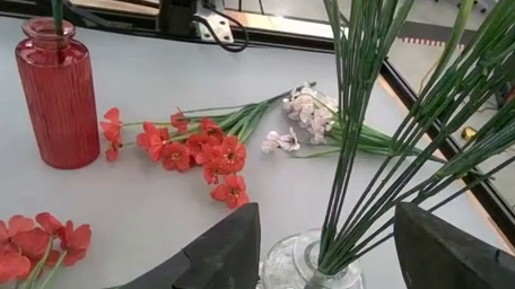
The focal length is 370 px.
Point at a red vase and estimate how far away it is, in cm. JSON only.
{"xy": [52, 55], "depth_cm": 28.5}
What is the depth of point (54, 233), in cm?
27.1
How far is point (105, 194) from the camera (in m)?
0.339
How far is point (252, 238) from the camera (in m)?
0.088
